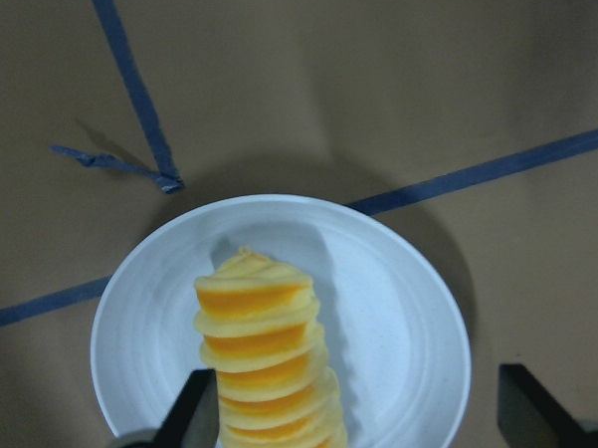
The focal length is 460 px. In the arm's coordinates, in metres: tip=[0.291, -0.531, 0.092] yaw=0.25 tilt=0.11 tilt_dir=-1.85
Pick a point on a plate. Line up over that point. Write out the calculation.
Plate: pixel (390, 317)
Where the gripper would land: (352, 280)
Offset right in the image ≈ 0.021 m
Offset up in the image ≈ -0.023 m
Image right, in the arm's axes = (cos(yaw), sin(yaw)) = (cos(0.25), sin(0.25)) = (0.969, 0.247)
Image up, in the arm's axes = (-sin(yaw), cos(yaw)) = (-0.247, 0.969)
Move = offset right · image right + offset up · image up = 0.021 · (0.969, 0.247) + (-0.023) · (-0.247, 0.969) = (0.026, -0.017) m
Goal = tip + move = (0.291, -0.531) + (0.026, -0.017) = (0.317, -0.548) m
Length of the move = √(0.026² + (-0.017)²) = 0.031 m
Already lined up (within 0.02 m)? 0.031 ≥ 0.02, so no
